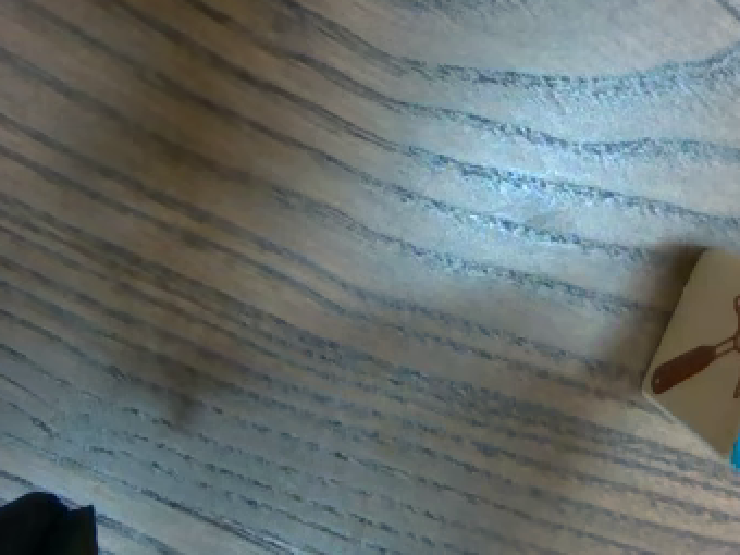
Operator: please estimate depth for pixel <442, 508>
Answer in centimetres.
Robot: 13.4
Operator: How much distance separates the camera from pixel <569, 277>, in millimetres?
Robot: 127
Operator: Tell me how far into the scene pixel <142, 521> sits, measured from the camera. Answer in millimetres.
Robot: 130
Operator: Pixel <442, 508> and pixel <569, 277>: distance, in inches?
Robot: 2.0
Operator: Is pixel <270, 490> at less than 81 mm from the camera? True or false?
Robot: false
